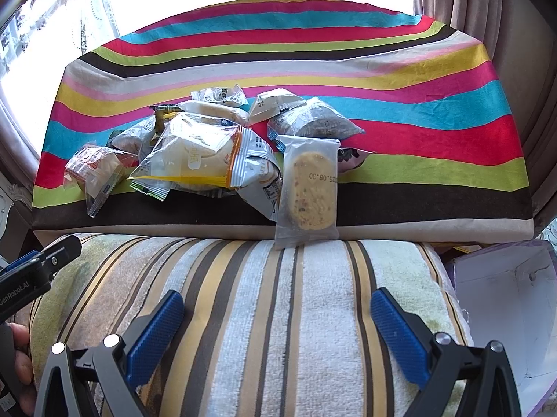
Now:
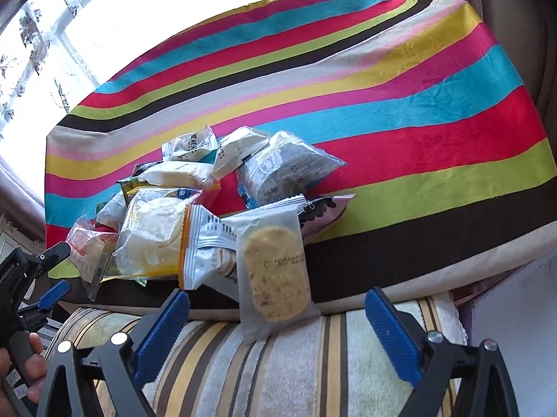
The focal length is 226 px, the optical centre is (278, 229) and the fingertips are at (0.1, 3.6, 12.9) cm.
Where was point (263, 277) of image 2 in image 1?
[304, 187]
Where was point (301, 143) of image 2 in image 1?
[331, 109]
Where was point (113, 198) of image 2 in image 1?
[137, 124]
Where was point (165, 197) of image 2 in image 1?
[208, 121]
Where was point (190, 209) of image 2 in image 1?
[241, 128]
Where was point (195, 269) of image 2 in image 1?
[244, 171]
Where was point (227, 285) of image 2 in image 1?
[261, 198]
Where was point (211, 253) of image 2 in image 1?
[259, 162]
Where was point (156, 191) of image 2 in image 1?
[196, 116]
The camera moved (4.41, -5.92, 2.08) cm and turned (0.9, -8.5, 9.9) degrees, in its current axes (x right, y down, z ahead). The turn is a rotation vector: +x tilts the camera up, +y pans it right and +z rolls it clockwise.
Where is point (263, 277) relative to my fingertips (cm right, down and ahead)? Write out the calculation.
Same point in image 1: (304, 187)
Lens distortion: small
With the camera's turn undone = (304, 187) rotated by (-0.9, 8.5, -9.9) degrees = (331, 183)
Parallax in y = 183 − 277 = -94 px
Pixels from centre = 183 − 229 = -46 px
Depth = (focal length × move down − pixels from centre × move ahead) / parallax = (226 × (-5.92) − (-46) × 2.08) / (-94) = (-1337.92 − (-95.68)) / (-94) = -1242.24 / (-94) = 13.2 cm
Right of the camera = (x − centre x) × depth / focal length = (263 − 278) × 13.2 / 226 = -0.9 cm
Down from the camera = (y − centre y) × depth / focal length = (277 − 229) × 13.2 / 226 = 2.8 cm
From the fingertips = (right, down, depth) − fingertips = (-0.9, 2.8, 13.2) − (0.1, 3.6, 12.9) = (-1.0, -0.8, 0.3) cm
Between the fingers? yes
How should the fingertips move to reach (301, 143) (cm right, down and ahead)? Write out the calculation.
Same point in image 1: (331, 109)
Lens distortion: too large to triangulate
Depth by eye ≈ 17.4 cm
Right of the camera ≈ 1.9 cm
Down from the camera ≈ -6.9 cm
From the fingertips = (right, down, depth) − fingertips = (1.9, -6.9, 17.4) − (0.1, 3.6, 12.9) = (1.8, -10.5, 4.5) cm
Between the fingers? no
